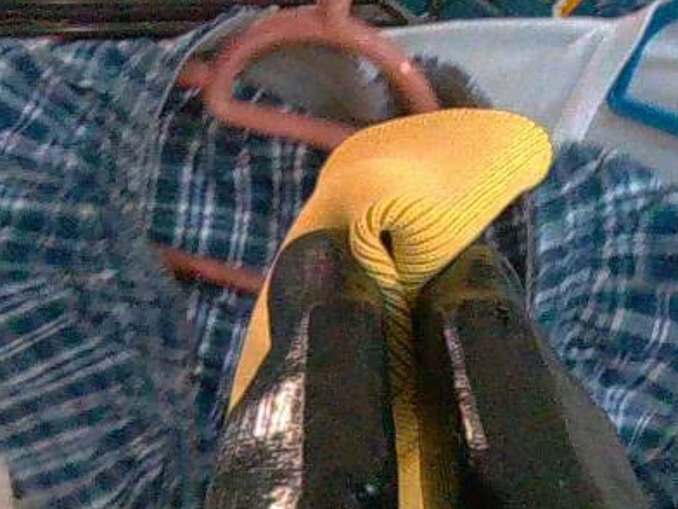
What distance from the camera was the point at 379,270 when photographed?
80 mm

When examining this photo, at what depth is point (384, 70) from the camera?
0.17 meters

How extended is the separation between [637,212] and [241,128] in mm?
119

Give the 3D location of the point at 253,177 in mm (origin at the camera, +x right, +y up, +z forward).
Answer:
(-26, 23, 208)

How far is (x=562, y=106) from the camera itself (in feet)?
0.93

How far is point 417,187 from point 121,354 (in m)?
0.16

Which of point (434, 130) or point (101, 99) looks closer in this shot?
point (434, 130)

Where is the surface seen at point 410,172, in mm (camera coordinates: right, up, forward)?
(9, 10, 85)

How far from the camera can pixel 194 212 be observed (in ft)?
0.69

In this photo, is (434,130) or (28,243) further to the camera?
(28,243)

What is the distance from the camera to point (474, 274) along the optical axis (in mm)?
79

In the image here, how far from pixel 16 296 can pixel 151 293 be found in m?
0.04

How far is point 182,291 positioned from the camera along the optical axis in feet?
0.72

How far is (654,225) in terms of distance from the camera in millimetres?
204

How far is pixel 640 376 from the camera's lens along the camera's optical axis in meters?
0.21

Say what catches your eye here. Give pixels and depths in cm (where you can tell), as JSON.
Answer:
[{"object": "pink hanger", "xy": [326, 40]}, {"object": "yellow cloth", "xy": [452, 160], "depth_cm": 8.9}]
